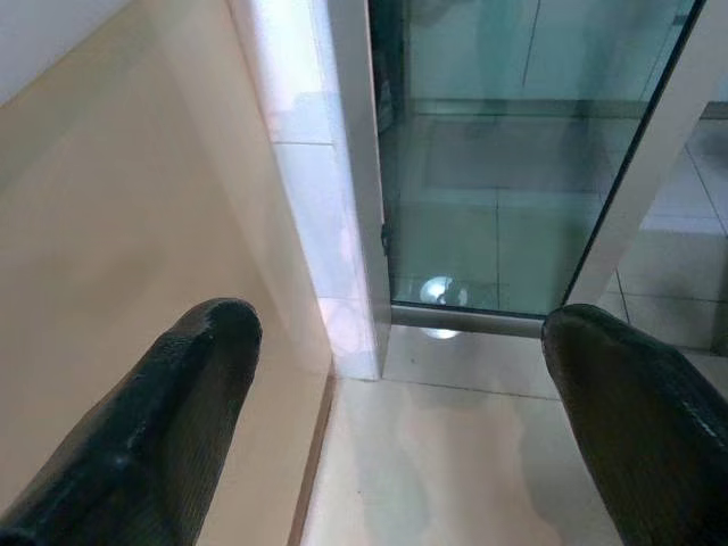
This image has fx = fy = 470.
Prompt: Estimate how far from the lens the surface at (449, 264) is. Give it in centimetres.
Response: 92 cm

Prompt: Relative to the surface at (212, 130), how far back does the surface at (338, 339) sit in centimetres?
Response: 42 cm

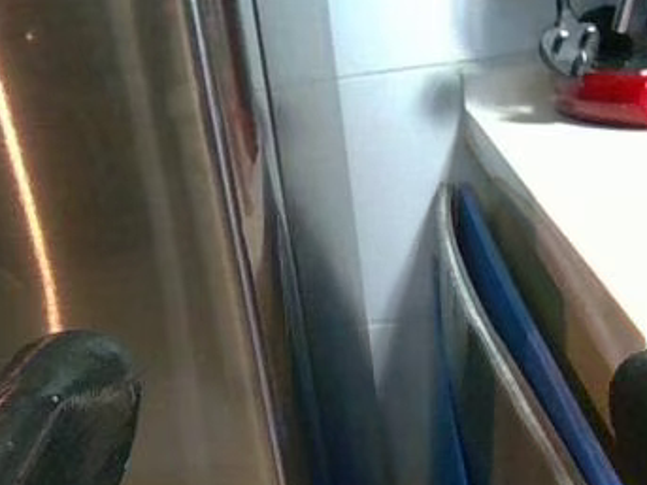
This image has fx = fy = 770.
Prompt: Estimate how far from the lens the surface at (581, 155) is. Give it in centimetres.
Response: 53 cm

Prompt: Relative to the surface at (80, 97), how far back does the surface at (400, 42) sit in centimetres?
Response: 56 cm

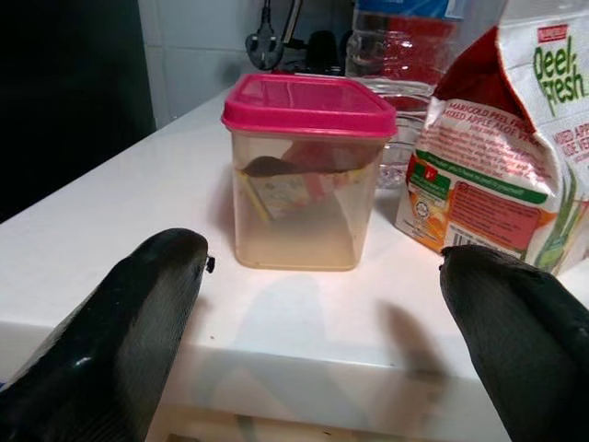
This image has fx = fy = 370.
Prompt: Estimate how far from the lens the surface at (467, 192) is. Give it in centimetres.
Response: 15 cm

